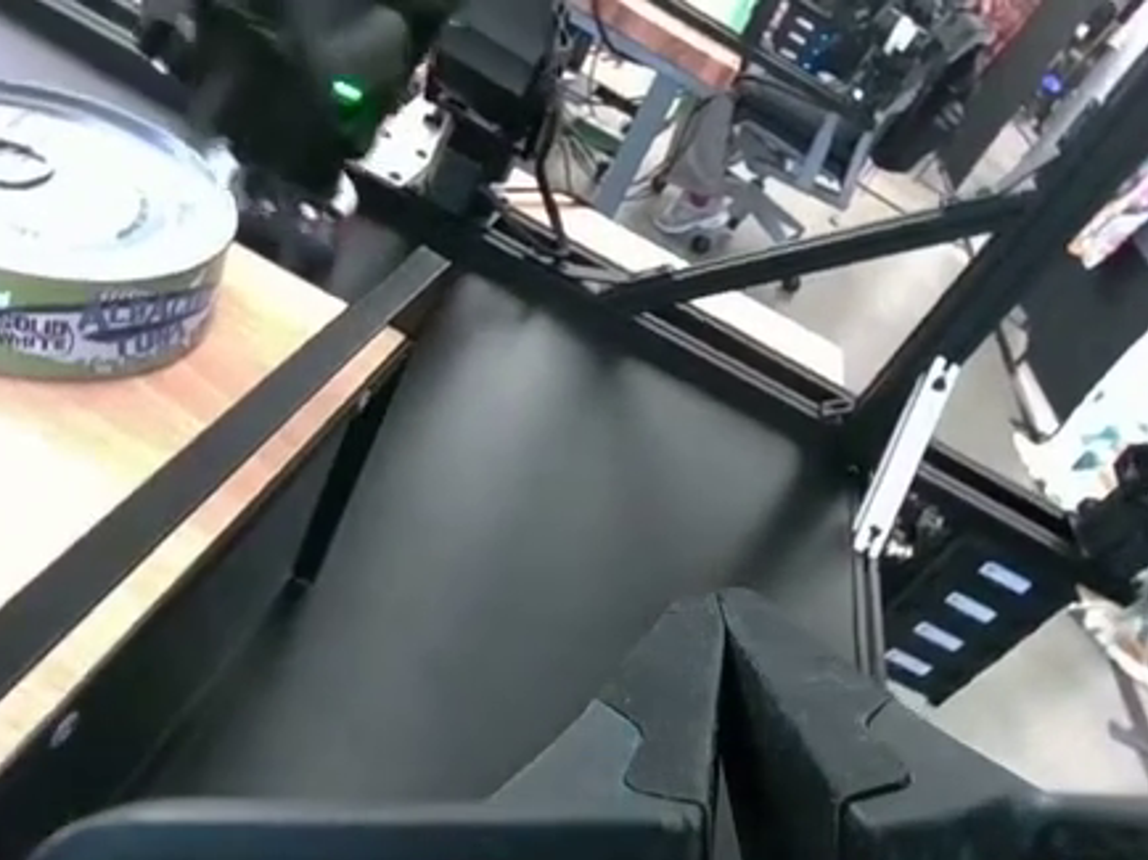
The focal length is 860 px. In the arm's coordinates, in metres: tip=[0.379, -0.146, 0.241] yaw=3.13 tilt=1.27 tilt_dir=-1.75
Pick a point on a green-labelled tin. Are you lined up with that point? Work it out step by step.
Green-labelled tin: at (33, 218)
Spot straight below the gripper: below the picture
Offset right in the picture: about -0.143 m
Offset up in the picture: about 0.127 m
Picture right, in the arm's axes = (cos(yaw), sin(yaw)) = (cos(3.13), sin(3.13)) = (-1.000, 0.012)
Picture up, in the arm's axes = (-sin(yaw), cos(yaw)) = (-0.012, -1.000)
Move = offset right * picture right + offset up * picture up = -0.143 * (-1.000, 0.012) + 0.127 * (-0.012, -1.000) = (0.141, -0.129) m
Goal = tip + move = (0.379, -0.146) + (0.141, -0.129) = (0.520, -0.275) m
Length of the move = sqrt(0.141^2 + (-0.129)^2) = 0.191 m
Lined up (within 0.02 m)? 0.191 >= 0.02, so no
